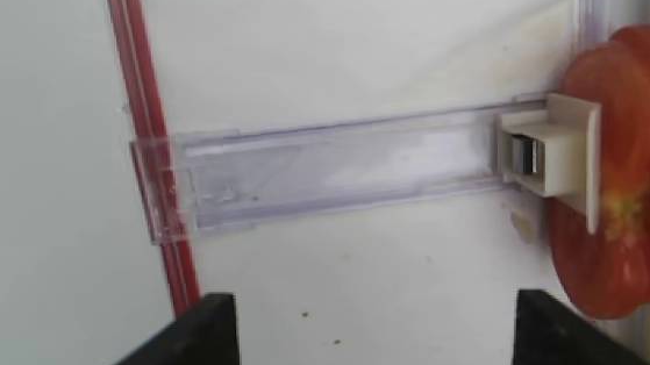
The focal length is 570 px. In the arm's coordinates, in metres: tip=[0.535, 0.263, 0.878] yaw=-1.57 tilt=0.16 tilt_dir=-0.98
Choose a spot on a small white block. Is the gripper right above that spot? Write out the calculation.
Small white block: pixel (558, 158)
Going straight down, the gripper lands at: (338, 195)
Gap right in the picture ≈ 0.066 m
Gap up in the picture ≈ 0.023 m
Picture right, in the arm's axes = (cos(yaw), sin(yaw)) = (cos(-1.57), sin(-1.57)) = (0.001, -1.000)
Picture up, in the arm's axes = (-sin(yaw), cos(yaw)) = (1.000, 0.001)
Move = gap right × picture right + gap up × picture up = 0.066 × (0.001, -1.000) + 0.023 × (1.000, 0.001) = (0.023, -0.066) m
New position = tip + move = (0.535, 0.263) + (0.023, -0.066) = (0.558, 0.197) m
Distance to move = √(0.023² + (-0.066)²) = 0.070 m
Lined up (within 0.02 m)? 0.070 ≥ 0.02, so no
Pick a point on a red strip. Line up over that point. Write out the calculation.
Red strip: pixel (145, 193)
Going straight down, the gripper lands at: (338, 195)
Gap right in the picture ≈ -0.072 m
Gap up in the picture ≈ 0.003 m
Picture right, in the arm's axes = (cos(yaw), sin(yaw)) = (cos(-1.57), sin(-1.57)) = (0.001, -1.000)
Picture up, in the arm's axes = (-sin(yaw), cos(yaw)) = (1.000, 0.001)
Move = gap right × picture right + gap up × picture up = -0.072 × (0.001, -1.000) + 0.003 × (1.000, 0.001) = (0.003, 0.072) m
New position = tip + move = (0.535, 0.263) + (0.003, 0.072) = (0.538, 0.335) m
Distance to move = √(0.003² + 0.072²) = 0.072 m
Lined up to begin with (within 0.02 m)? 0.072 ≥ 0.02, so no
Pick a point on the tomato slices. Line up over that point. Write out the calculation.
Tomato slices: pixel (634, 171)
Going straight down, the gripper lands at: (338, 195)
Gap right in the picture ≈ 0.084 m
Gap up in the picture ≈ 0.021 m
Picture right, in the arm's axes = (cos(yaw), sin(yaw)) = (cos(-1.57), sin(-1.57)) = (0.001, -1.000)
Picture up, in the arm's axes = (-sin(yaw), cos(yaw)) = (1.000, 0.001)
Move = gap right × picture right + gap up × picture up = 0.084 × (0.001, -1.000) + 0.021 × (1.000, 0.001) = (0.021, -0.084) m
New position = tip + move = (0.535, 0.263) + (0.021, -0.084) = (0.556, 0.179) m
Distance to move = √(0.021² + (-0.084)²) = 0.087 m
Lined up to begin with (within 0.02 m)? 0.087 ≥ 0.02, so no
